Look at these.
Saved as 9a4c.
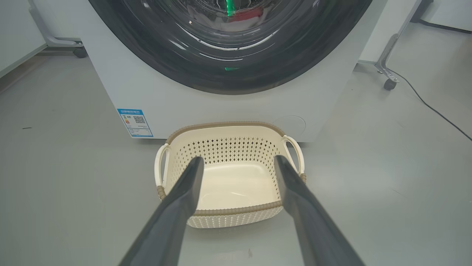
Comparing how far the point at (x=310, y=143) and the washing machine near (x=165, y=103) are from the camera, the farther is the point at (x=310, y=143).
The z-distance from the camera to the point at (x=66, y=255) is 0.357 meters.
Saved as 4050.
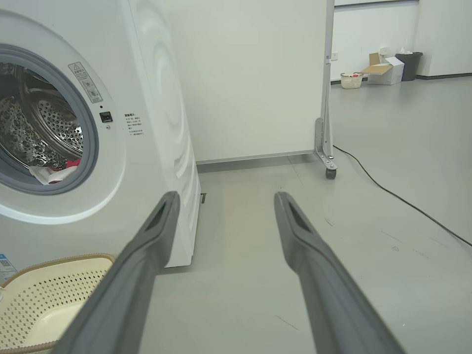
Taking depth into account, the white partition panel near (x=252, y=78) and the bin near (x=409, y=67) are 2.791 meters apart.
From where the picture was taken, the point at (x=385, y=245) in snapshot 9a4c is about 0.417 meters away.
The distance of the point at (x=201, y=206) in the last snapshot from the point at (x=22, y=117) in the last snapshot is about 0.645 meters.
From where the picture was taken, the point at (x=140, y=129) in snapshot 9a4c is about 0.511 meters away.
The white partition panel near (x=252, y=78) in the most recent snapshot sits 1.067 meters from the camera.
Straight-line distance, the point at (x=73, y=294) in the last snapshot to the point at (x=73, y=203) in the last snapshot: 0.260 meters.
